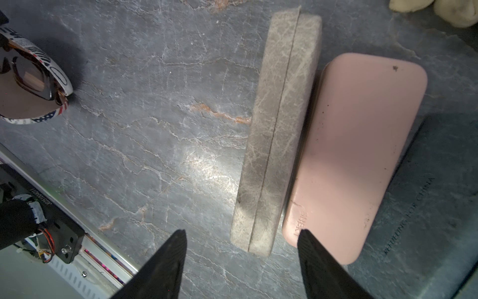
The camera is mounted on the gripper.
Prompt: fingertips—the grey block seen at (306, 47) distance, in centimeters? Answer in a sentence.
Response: Measured at the fingertips, my distance to the grey block seen at (306, 47) is 11.2 cm.

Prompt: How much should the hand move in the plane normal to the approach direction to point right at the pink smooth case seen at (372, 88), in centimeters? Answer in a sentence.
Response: Aligning the claw with the pink smooth case seen at (372, 88) in the gripper frame takes 9.6 cm to the right and 6.8 cm up.

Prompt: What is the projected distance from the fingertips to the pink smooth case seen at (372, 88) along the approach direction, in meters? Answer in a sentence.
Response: Only counting the approach direction, the pink smooth case seen at (372, 88) is forward of the fingertip plane by 0.065 m.

